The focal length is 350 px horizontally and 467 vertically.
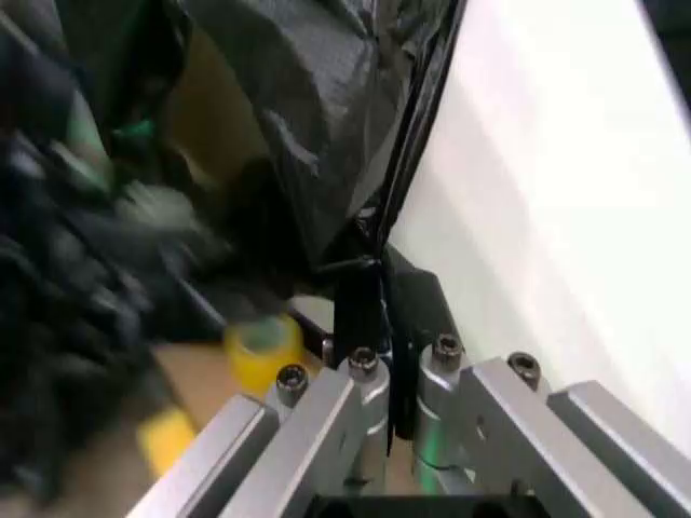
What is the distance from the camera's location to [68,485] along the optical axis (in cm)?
45.9

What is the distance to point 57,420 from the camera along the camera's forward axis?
50.2cm

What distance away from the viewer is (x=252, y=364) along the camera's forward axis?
572 millimetres

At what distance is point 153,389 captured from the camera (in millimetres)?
576

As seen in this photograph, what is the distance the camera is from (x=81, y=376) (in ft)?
1.81

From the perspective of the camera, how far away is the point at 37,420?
0.49m
